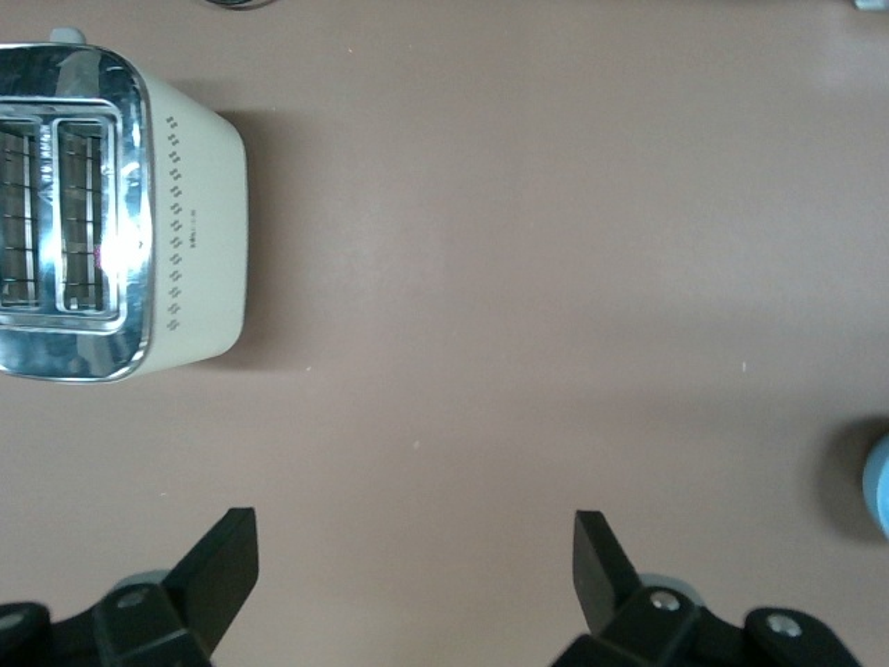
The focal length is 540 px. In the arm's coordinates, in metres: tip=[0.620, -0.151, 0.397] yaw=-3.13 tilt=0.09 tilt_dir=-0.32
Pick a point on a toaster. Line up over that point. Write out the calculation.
Toaster: at (125, 174)
Where the gripper would land: (472, 376)
Gap right in the picture ≈ -0.244 m
Gap up in the picture ≈ 0.175 m
Picture right, in the arm's axes = (cos(yaw), sin(yaw)) = (cos(-3.13), sin(-3.13)) = (-1.000, -0.012)
Picture up, in the arm's axes = (-sin(yaw), cos(yaw)) = (0.012, -1.000)
Move = gap right × picture right + gap up × picture up = -0.244 × (-1.000, -0.012) + 0.175 × (0.012, -1.000) = (0.246, -0.172) m
New position = tip + move = (0.620, -0.151) + (0.246, -0.172) = (0.866, -0.323) m
Distance to move = √(0.246² + (-0.172)²) = 0.300 m
Lined up to begin with (within 0.02 m)? 0.300 ≥ 0.02, so no
